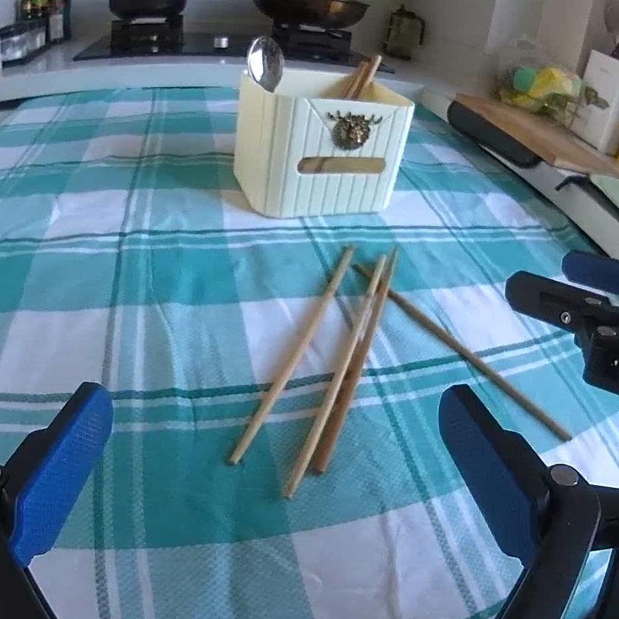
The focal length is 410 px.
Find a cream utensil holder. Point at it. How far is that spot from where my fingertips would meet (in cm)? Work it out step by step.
Where the fingertips would meet: pixel (272, 379), depth ~ 13.1 cm
Cream utensil holder: pixel (300, 159), depth ~ 37.5 cm
Forward = object depth - fingertip depth = 37.5 - 13.1 = 24.4 cm
Right of the fingertips ~ 2.6 cm
Down from the fingertips ~ -13.9 cm
Total distance = sqrt(forward**2 + right**2 + down**2) = sqrt(24.4**2 + 2.6**2 + (-13.9)**2) = 28.2 cm
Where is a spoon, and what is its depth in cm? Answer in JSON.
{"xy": [263, 56], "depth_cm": 40.5}
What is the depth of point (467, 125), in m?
0.70
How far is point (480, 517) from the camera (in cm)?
18.4
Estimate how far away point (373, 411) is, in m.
0.24
